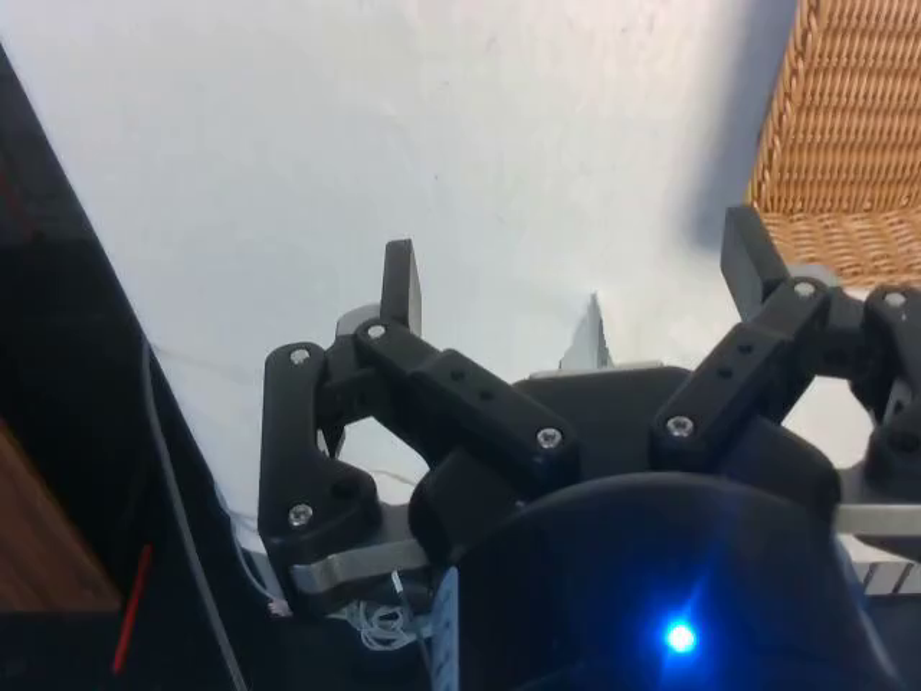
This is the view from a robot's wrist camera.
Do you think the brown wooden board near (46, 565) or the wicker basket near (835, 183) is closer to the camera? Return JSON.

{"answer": "wicker basket"}

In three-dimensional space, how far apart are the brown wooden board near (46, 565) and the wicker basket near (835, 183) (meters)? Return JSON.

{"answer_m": 0.926}

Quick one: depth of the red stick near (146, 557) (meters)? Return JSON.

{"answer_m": 1.203}

